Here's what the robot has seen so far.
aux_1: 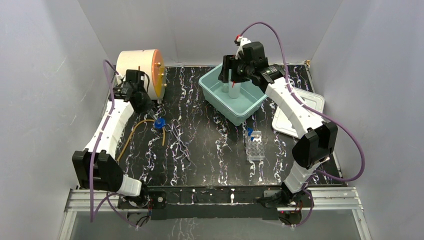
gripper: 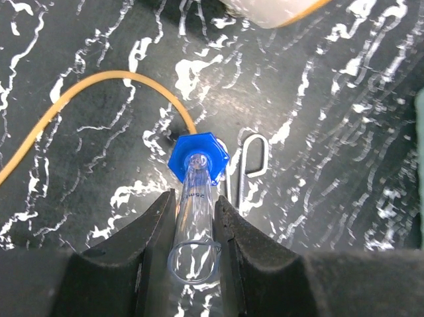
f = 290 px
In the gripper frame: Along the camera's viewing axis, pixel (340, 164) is 358 mm out.
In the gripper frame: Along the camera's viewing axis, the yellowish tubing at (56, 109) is 274 mm out.
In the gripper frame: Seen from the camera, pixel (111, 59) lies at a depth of 277 mm.
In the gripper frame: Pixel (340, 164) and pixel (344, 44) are 139 mm apart.
